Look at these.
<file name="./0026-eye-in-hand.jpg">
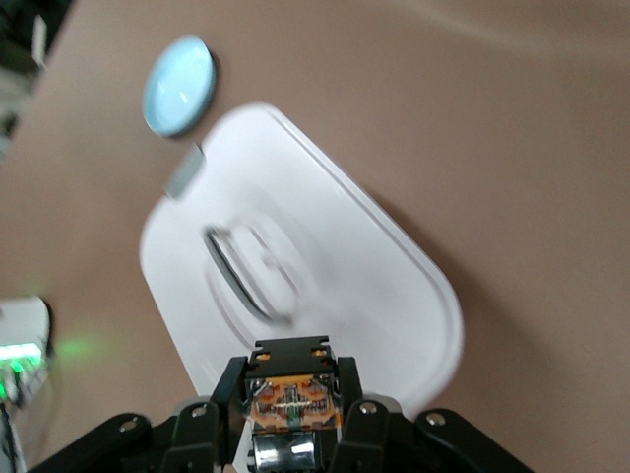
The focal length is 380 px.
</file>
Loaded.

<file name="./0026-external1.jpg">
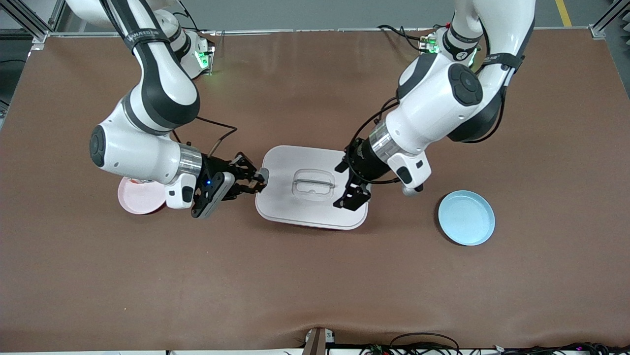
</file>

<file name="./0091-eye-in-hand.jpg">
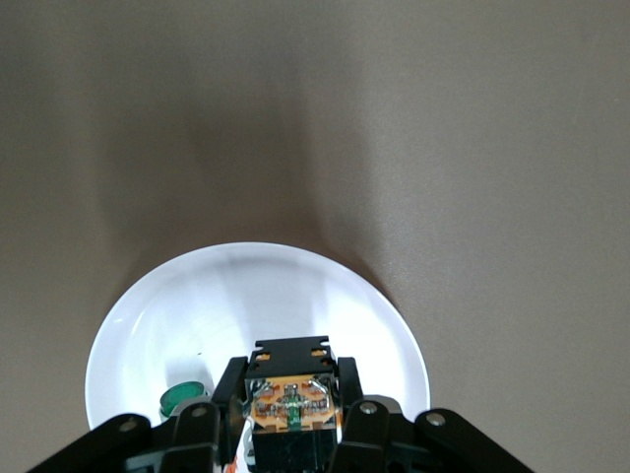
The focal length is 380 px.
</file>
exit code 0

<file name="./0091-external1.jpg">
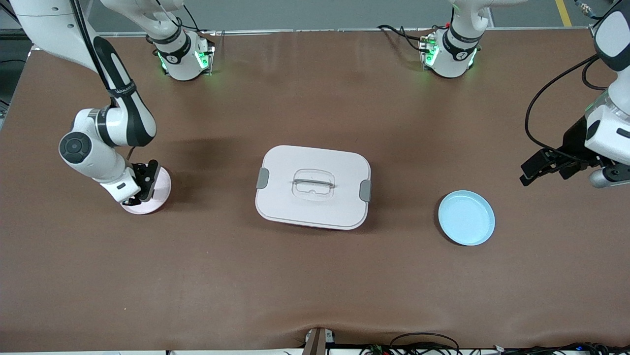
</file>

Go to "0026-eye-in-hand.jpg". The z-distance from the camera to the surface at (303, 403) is 14.8cm.
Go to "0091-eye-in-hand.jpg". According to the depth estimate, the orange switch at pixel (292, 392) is 14.3cm from the camera.
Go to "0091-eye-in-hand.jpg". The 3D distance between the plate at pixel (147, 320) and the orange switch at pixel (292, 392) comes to 10.3cm.
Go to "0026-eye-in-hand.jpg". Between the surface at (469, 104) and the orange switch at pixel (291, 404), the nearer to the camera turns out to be the orange switch at pixel (291, 404).
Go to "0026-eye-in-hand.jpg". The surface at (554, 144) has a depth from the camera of 36.9cm.
